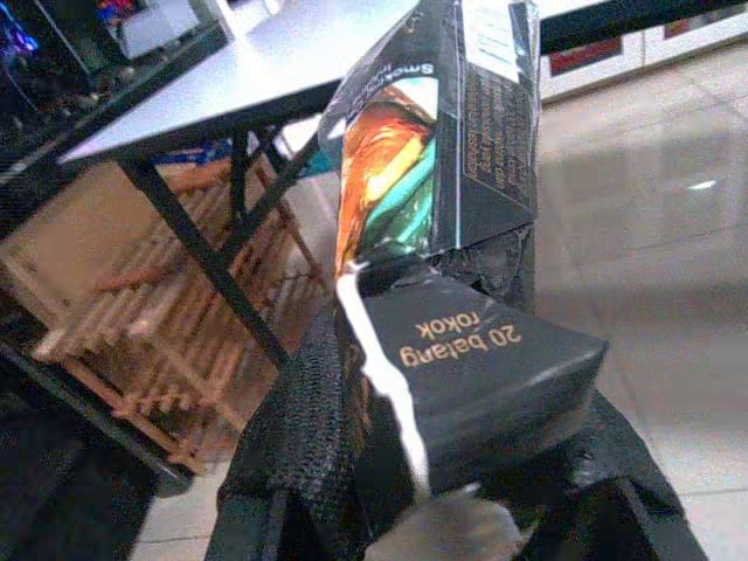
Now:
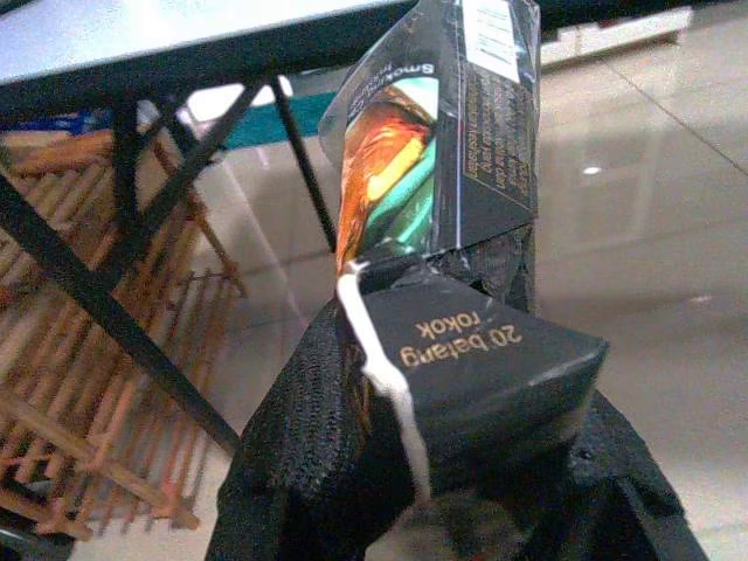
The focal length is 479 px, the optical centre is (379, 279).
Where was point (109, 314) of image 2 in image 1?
[225, 283]
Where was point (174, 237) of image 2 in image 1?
[272, 242]
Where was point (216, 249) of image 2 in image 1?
[304, 253]
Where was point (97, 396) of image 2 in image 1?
[214, 356]
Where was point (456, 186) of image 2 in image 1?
on the gripper
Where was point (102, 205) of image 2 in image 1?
[220, 212]
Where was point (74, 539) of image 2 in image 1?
[194, 473]
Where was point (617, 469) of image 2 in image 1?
on the gripper
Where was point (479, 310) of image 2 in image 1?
on the gripper
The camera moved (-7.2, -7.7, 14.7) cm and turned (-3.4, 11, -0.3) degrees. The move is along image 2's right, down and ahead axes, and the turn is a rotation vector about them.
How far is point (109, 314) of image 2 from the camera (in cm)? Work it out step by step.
In image 1: (225, 283)
Lens distortion: small
Corrected for the turn = (225, 283) rotated by (3.4, -11, 0.3) degrees = (115, 252)
Parallax in y = 252 - 314 = -62 px
Pixels from centre = 252 - 279 = -27 px
Depth = (focal length × move down - pixels from centre × move ahead) / parallax = (479 × (-7.7) - (-27) × 14.7) / (-62) = (-3688.3 - (-396.9)) / (-62) = -3291.4 / (-62) = 53.1 cm
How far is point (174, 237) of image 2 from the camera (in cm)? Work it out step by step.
In image 1: (272, 242)
Lens distortion: small
Corrected for the turn = (272, 242) rotated by (3.4, -11, 0.3) degrees = (169, 209)
Parallax in y = 209 - 237 = -28 px
Pixels from centre = 209 - 279 = -70 px
Depth = (focal length × move down - pixels from centre × move ahead) / parallax = (479 × (-7.7) - (-70) × 14.7) / (-28) = (-3688.3 - (-1029)) / (-28) = -2659.3 / (-28) = 95.0 cm
